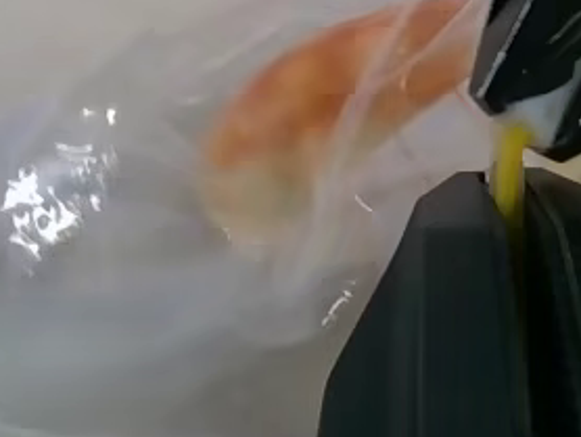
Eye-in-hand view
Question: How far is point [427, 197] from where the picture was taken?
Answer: around 0.082 m

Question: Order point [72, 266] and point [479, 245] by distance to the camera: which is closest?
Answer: point [479, 245]

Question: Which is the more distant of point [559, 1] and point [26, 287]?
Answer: point [26, 287]

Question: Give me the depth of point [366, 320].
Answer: around 0.075 m

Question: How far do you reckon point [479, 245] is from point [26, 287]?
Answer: around 0.129 m

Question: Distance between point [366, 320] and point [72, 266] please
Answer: around 0.123 m

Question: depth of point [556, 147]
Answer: around 0.084 m

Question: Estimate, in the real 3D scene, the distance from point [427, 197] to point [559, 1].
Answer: around 0.023 m

